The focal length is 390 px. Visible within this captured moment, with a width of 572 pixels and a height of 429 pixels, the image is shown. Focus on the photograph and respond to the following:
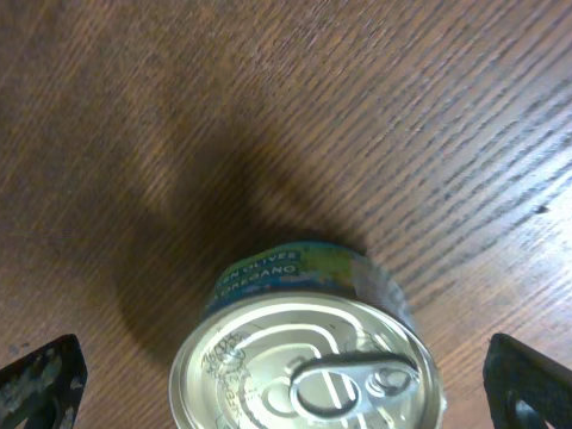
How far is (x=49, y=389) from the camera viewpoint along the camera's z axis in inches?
3.13

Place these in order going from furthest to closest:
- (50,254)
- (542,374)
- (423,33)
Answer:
(50,254) > (423,33) > (542,374)

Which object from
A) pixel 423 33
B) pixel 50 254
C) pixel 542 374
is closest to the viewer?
pixel 542 374

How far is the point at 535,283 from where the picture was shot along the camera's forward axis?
12.7cm

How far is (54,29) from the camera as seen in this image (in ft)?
0.355

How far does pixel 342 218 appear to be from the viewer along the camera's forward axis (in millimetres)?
123

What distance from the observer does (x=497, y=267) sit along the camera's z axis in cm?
12.6

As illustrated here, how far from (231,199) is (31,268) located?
3.05 inches

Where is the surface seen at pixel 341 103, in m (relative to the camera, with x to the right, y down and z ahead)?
(0.016, -0.032, 0.111)

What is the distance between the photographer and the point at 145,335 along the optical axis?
143mm

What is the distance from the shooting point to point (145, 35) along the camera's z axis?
0.108 metres

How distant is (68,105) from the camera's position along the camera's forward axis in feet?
0.379

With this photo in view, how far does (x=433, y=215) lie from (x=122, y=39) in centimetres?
10.6

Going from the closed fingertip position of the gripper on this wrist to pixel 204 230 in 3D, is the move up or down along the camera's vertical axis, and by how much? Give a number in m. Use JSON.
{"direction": "up", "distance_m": 0.029}

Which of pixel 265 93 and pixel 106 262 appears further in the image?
pixel 106 262

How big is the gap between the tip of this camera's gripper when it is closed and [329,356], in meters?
0.015

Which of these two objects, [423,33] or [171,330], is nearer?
[423,33]

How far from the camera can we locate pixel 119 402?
155 mm

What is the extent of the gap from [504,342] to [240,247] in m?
0.079

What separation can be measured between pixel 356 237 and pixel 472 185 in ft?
0.126

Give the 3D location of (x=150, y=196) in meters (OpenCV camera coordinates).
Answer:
(-0.043, -0.006, 0.124)

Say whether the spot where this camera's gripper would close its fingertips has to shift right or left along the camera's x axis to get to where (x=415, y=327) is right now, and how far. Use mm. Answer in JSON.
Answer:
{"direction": "right", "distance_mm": 45}

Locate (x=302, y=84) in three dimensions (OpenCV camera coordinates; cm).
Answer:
(0.5, -3.7, 11.0)

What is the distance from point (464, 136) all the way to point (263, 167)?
60mm

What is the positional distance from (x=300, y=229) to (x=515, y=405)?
0.072 m

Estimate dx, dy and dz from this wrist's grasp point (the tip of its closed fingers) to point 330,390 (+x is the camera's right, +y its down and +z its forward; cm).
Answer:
(1.2, 1.4, 1.3)

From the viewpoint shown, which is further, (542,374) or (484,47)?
(484,47)
